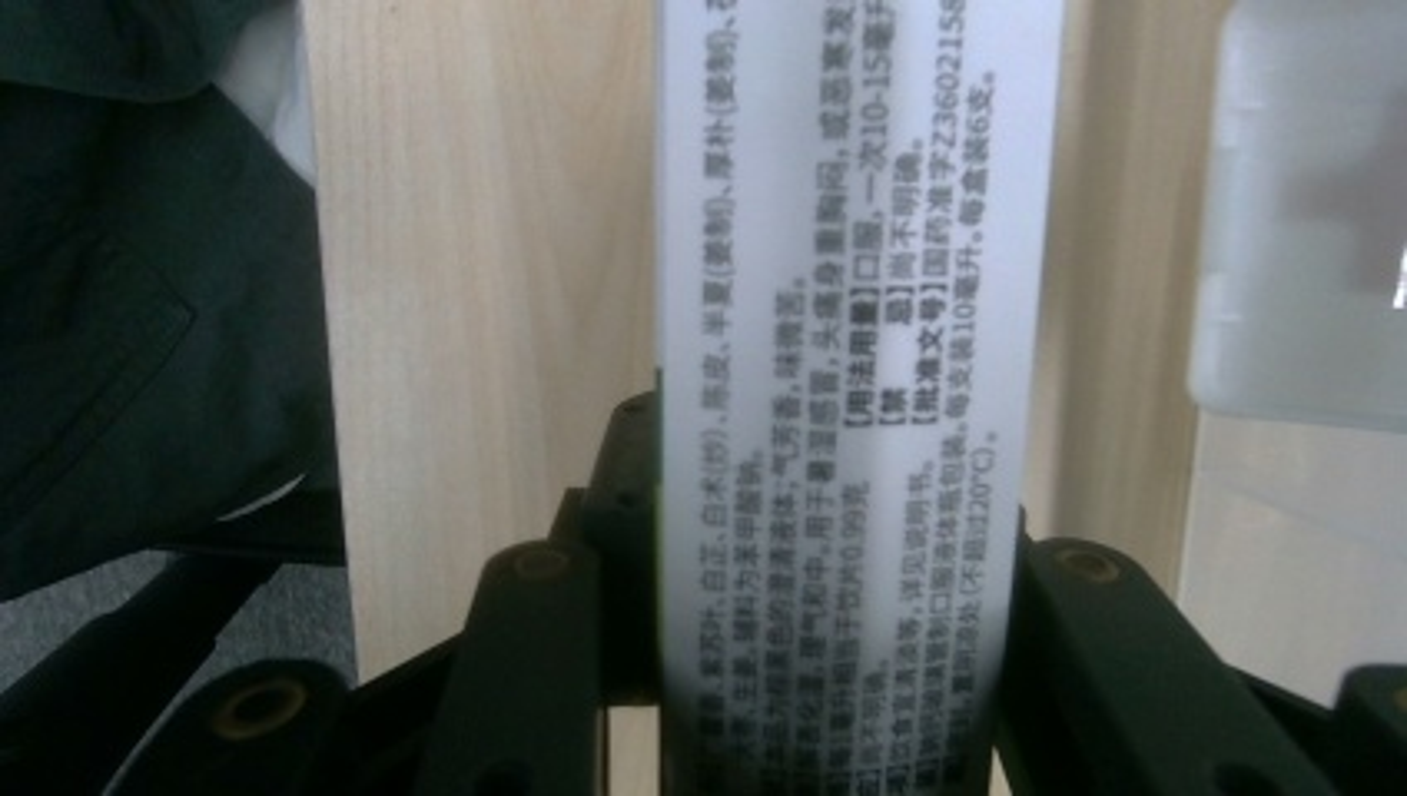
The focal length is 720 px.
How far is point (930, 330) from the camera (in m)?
0.060
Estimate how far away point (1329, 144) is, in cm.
11.2
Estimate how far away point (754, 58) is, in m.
0.056
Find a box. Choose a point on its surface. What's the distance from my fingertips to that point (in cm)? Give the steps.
Where the fingertips would meet: pixel (759, 439), depth ≈ 11.2 cm
Box: pixel (854, 333), depth ≈ 6.0 cm
Ahead = object depth - fingertip depth = 6.0 - 11.2 = -5.2 cm
Right of the fingertips ≈ 0.4 cm
Down from the fingertips ≈ -1.2 cm
Total distance = √(ahead² + right² + down²) = √((-5.2)² + 0.4² + (-1.2)²) = 5.4 cm
